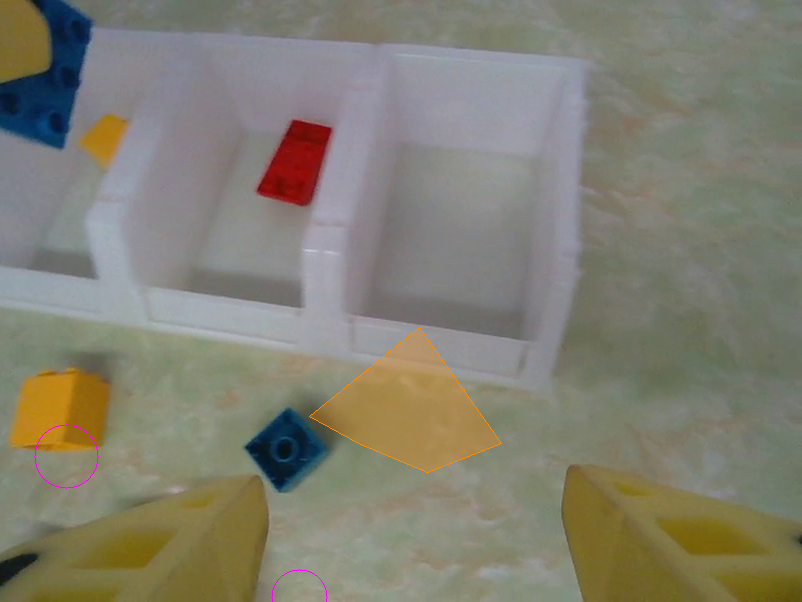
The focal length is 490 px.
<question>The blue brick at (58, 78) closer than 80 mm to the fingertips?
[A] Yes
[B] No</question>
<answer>B</answer>
